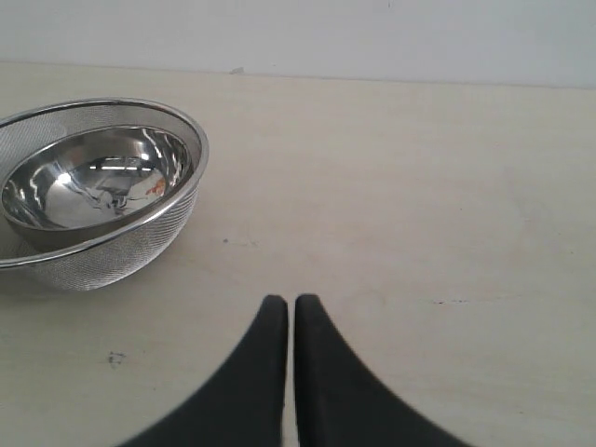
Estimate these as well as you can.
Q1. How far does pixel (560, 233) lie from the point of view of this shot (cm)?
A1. 38.7cm.

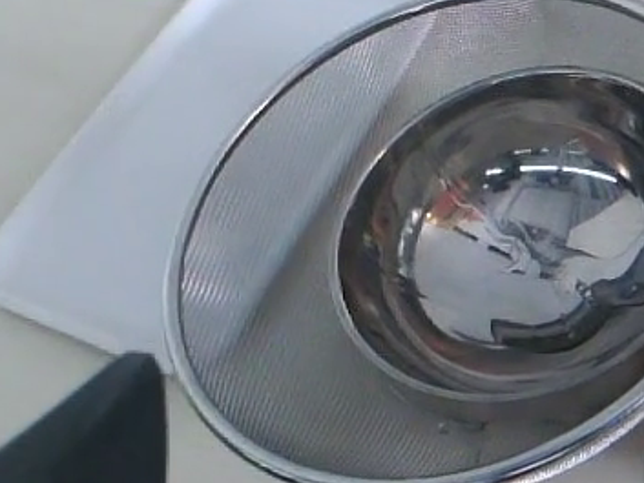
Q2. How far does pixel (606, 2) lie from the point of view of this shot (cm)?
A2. 34.3cm.

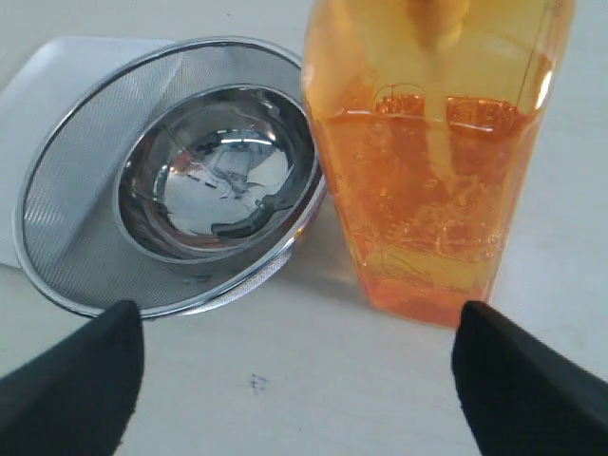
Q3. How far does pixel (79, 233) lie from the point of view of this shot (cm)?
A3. 35.8cm.

